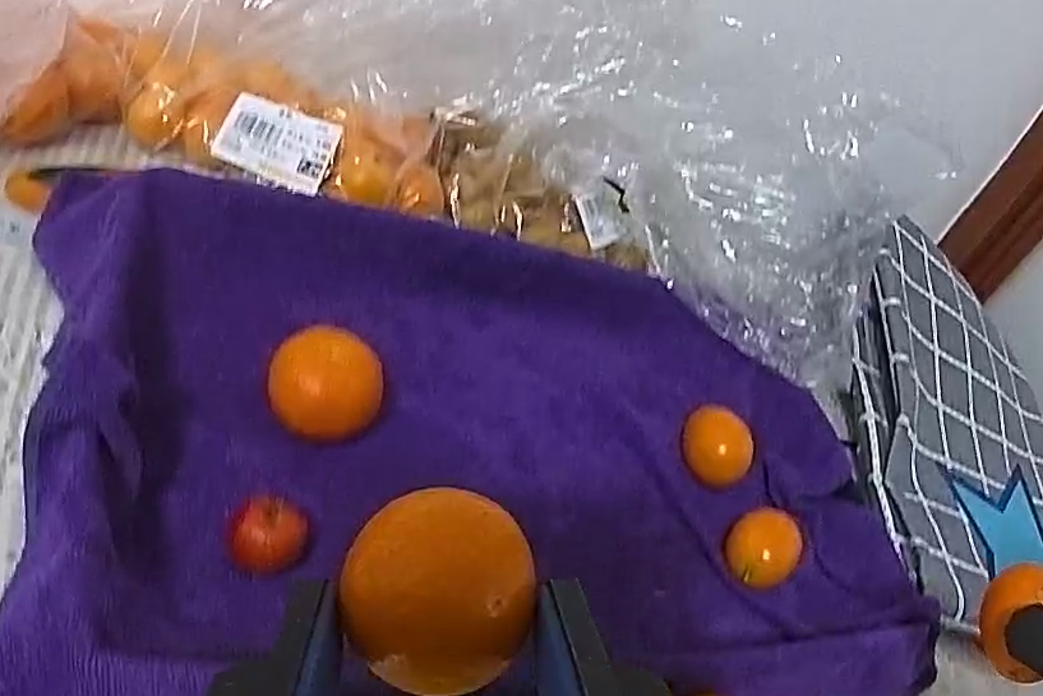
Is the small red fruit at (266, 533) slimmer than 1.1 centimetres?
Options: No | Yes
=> No
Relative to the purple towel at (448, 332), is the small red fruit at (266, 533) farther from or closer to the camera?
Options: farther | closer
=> closer
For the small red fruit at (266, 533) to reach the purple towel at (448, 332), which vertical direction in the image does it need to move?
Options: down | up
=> up
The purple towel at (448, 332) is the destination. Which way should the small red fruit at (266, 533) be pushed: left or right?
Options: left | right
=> right
